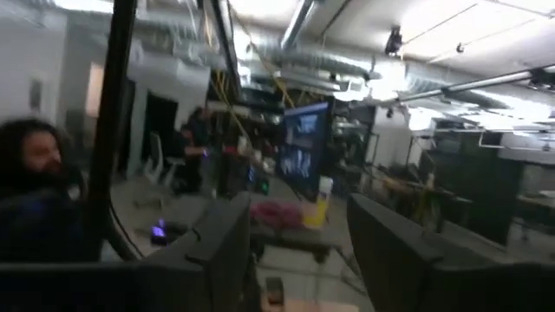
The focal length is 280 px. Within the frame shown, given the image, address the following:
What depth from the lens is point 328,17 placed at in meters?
3.750

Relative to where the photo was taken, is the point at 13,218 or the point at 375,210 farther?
the point at 13,218

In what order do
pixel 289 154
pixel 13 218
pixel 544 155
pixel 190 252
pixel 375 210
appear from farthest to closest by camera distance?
pixel 544 155, pixel 289 154, pixel 13 218, pixel 375 210, pixel 190 252

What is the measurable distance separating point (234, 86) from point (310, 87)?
4.477 feet

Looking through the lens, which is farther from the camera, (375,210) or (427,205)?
(427,205)

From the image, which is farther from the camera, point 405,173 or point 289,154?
point 405,173

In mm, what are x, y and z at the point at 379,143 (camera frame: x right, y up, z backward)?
(1908, 269, -5114)

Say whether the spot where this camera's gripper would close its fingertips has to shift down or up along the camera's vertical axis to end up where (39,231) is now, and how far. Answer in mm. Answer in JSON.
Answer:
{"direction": "down", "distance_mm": 176}

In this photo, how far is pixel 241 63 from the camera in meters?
4.744

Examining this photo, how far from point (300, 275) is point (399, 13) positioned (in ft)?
10.387

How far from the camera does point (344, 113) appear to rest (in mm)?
5226

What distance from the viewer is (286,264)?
2.818 m

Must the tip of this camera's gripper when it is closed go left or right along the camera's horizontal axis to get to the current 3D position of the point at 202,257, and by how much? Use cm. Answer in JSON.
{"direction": "left", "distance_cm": 2.6}

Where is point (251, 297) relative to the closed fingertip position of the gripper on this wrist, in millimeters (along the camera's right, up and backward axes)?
(-57, -262, -453)

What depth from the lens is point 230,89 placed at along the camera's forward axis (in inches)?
186.60

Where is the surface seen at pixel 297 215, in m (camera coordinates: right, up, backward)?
(0.094, -0.234, -1.150)

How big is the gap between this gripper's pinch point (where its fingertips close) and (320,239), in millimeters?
1008

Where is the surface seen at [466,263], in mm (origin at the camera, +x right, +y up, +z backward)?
(39, -22, -57)

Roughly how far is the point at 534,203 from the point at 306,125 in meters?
5.179

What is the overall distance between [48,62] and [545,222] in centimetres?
773.7

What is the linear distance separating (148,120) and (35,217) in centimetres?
420.0

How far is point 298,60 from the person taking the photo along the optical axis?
175.53 inches

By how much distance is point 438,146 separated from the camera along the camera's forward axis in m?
4.907

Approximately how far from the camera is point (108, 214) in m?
0.629

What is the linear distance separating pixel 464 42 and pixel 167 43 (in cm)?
422.7

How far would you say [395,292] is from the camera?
0.074m

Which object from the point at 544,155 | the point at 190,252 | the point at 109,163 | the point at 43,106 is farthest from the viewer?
the point at 544,155
